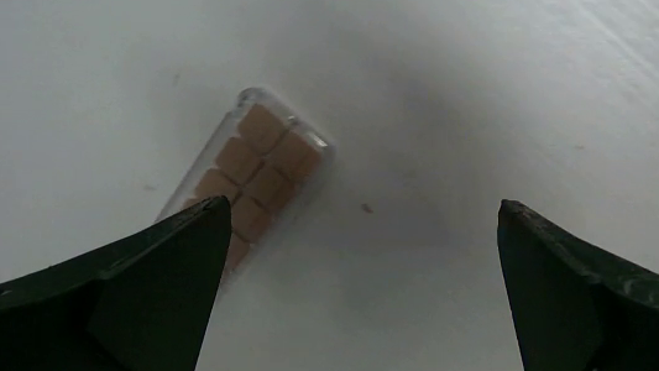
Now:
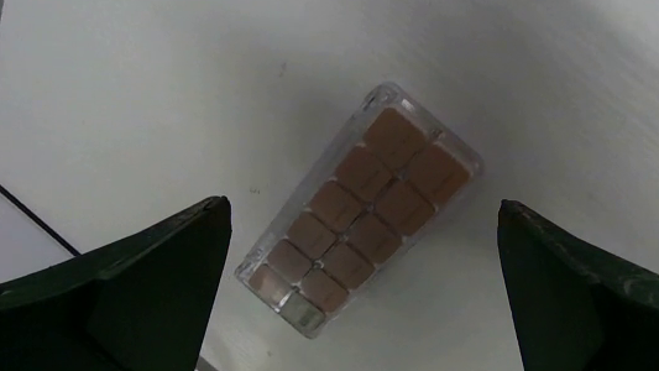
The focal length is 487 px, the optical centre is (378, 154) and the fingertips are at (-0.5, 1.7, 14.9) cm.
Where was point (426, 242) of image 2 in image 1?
[291, 218]
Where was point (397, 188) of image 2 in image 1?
[264, 171]
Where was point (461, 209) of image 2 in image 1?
[319, 187]
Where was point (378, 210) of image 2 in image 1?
[251, 192]
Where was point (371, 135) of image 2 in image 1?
[243, 127]
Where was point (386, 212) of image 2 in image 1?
[257, 193]
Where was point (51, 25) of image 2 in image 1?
out of view
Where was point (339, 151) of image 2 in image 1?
[218, 143]
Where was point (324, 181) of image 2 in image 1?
[206, 169]
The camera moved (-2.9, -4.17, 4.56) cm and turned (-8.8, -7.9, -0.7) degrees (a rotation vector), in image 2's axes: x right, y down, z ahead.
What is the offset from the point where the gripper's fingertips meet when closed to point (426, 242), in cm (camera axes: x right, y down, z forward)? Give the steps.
Same point in image 1: (291, 218)
Lens distortion: small
Corrected for the turn = (291, 218) rotated by (8.8, 7.9, 0.7) degrees = (359, 142)
Parallax in y = 142 - 242 = -100 px
Pixels from centre = 142 - 154 = -12 px
Depth = (focal length · move down - pixels from centre · move ahead) / parallax = (487 · (-4.17) - (-12) · 4.56) / (-100) = (-2030.79 - (-54.72)) / (-100) = -1976.07 / (-100) = 19.8 cm
Right of the camera = (x - centre x) · depth / focal length = (426 - 378) · 19.8 / 487 = 2.0 cm
Down from the camera = (y - centre y) · depth / focal length = (242 - 154) · 19.8 / 487 = 3.6 cm
From the fingertips = (right, down, depth) - fingertips = (2.0, 3.6, 19.8) - (-0.5, 1.7, 14.9) = (2.5, 1.9, 4.9) cm
Between the fingers? no
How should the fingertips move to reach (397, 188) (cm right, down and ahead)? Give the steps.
Same point in image 1: (264, 171)
Lens distortion: small
Corrected for the turn = (264, 171) rotated by (8.8, 7.9, 0.7) degrees = (333, 95)
Parallax in y = 95 - 188 = -93 px
Pixels from centre = 95 - 154 = -59 px
Depth = (focal length · move down - pixels from centre · move ahead) / parallax = (487 · (-4.17) - (-59) · 4.56) / (-93) = (-2030.79 - (-269.04)) / (-93) = -1761.75 / (-93) = 18.9 cm
Right of the camera = (x - centre x) · depth / focal length = (397 - 378) · 18.9 / 487 = 0.7 cm
Down from the camera = (y - centre y) · depth / focal length = (188 - 154) · 18.9 / 487 = 1.3 cm
From the fingertips = (right, down, depth) - fingertips = (0.7, 1.3, 18.9) - (-0.5, 1.7, 14.9) = (1.2, -0.4, 4.0) cm
Between the fingers? no
